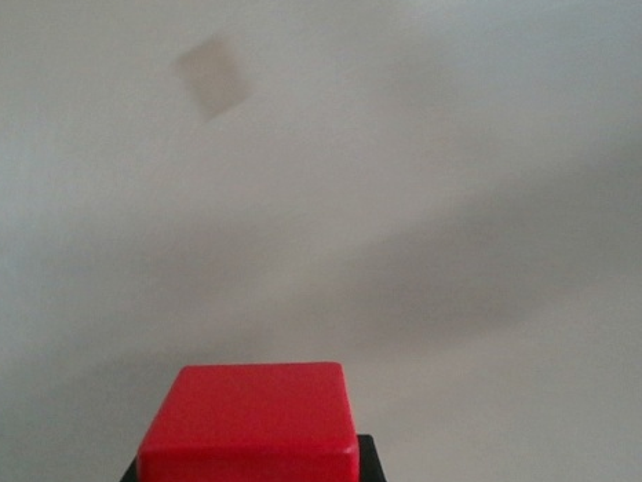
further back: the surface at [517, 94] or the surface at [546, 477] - the surface at [546, 477]
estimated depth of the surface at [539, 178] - 26 centimetres
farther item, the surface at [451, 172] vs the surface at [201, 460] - the surface at [451, 172]
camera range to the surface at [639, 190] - 26 centimetres
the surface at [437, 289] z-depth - 26 centimetres
